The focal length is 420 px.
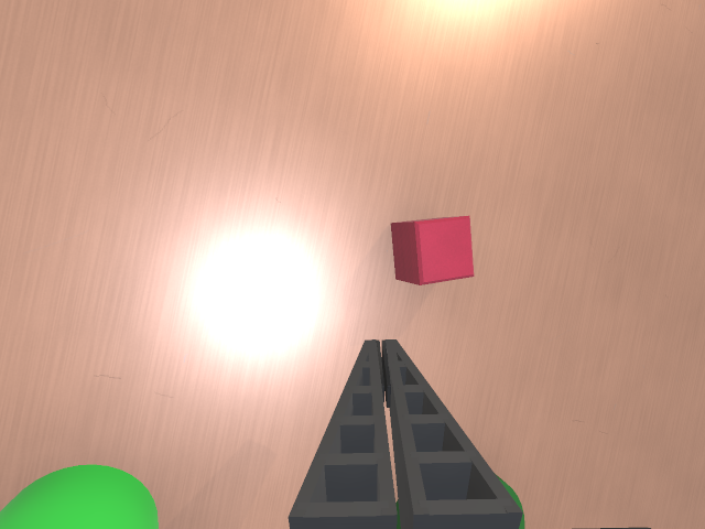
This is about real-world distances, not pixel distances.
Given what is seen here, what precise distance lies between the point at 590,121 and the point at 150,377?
262mm

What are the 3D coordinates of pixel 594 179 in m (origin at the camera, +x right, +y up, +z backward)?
(0.140, 0.049, -0.244)

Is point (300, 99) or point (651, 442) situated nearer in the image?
point (300, 99)

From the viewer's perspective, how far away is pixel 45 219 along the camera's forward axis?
0.524 feet

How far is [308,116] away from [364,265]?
0.237 feet

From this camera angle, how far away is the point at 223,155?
17.8cm

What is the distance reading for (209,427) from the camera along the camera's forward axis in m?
0.185

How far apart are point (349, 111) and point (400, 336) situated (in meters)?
0.110

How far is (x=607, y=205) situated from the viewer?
24.9 centimetres

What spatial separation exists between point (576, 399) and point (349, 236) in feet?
0.565

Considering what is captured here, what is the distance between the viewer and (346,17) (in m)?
0.191

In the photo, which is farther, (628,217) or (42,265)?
(628,217)

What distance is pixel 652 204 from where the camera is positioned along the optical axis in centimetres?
26.1

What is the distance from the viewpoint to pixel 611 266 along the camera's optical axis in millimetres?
254

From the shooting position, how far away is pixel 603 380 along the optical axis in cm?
25.8

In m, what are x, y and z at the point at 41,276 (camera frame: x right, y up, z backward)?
(-0.118, -0.004, -0.161)

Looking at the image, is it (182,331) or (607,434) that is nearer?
(182,331)

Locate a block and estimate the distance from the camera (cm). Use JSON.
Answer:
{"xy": [432, 249], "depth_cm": 18.3}
